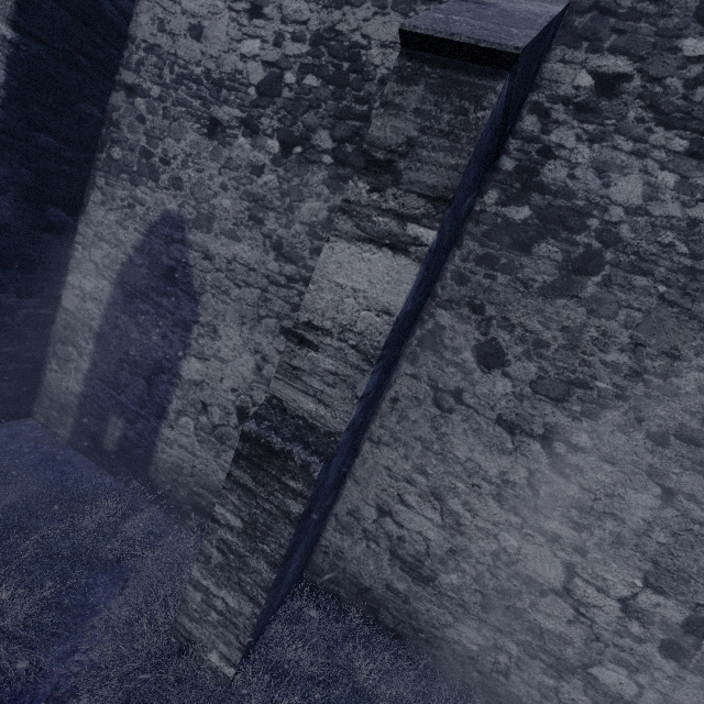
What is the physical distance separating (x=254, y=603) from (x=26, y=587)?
6.59ft

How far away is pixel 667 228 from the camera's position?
2.58 m

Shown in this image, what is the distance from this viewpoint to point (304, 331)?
2.34m

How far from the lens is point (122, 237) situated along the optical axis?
13.6 ft

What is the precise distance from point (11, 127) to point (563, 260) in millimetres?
5274

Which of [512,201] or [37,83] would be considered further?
[37,83]

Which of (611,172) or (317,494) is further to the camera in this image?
(611,172)

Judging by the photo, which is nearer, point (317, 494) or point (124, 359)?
point (317, 494)

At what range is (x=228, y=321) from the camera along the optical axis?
12.4ft

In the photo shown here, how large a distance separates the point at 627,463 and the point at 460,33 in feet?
10.3

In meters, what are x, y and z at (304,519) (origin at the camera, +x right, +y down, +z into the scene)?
(-0.33, 1.15, 2.42)

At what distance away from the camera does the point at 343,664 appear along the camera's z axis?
3.15 meters

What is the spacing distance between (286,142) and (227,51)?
118 centimetres

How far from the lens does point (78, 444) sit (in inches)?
182

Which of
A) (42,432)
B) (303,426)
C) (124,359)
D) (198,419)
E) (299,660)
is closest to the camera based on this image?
(303,426)

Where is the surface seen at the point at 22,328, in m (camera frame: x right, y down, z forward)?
(-4.04, -0.29, 4.31)

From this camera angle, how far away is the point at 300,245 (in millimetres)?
3469

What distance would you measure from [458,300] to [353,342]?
1286 mm

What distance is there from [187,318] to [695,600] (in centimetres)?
517

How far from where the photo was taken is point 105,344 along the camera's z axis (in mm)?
4348

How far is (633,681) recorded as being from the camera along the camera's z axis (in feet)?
9.37

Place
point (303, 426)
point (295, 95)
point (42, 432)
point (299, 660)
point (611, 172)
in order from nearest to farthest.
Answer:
point (303, 426), point (611, 172), point (299, 660), point (295, 95), point (42, 432)

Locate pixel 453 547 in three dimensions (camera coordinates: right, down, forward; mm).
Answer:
(931, 1786, 3221)
